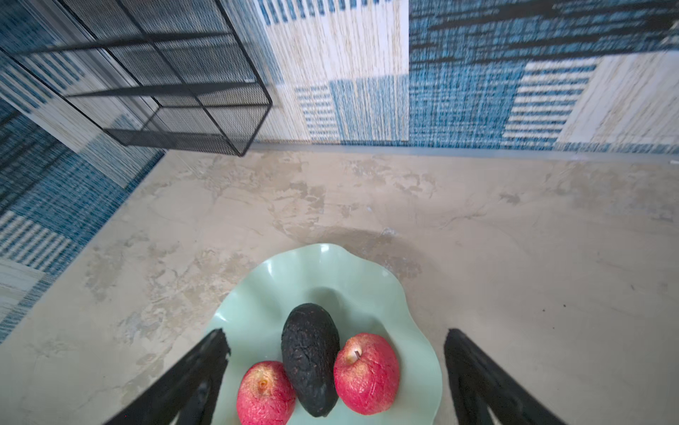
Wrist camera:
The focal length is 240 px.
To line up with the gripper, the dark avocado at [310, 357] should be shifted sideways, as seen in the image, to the right.
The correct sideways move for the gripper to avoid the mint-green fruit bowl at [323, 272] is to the right.
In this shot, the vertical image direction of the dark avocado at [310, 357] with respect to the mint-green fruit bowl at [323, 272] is down.
